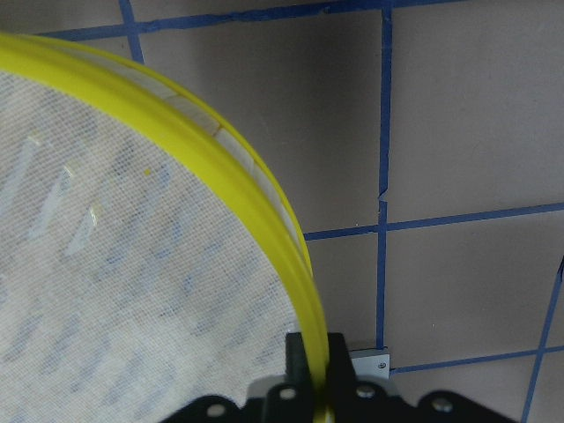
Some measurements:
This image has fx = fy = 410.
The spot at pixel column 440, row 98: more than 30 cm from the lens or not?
Yes.

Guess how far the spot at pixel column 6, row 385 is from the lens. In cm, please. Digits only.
16.1

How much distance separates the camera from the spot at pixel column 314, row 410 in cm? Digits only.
11.6

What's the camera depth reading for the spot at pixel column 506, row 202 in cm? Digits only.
48.0

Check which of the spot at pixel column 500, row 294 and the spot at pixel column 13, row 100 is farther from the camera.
spot at pixel column 500, row 294

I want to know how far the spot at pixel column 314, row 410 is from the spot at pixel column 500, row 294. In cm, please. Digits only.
51.1

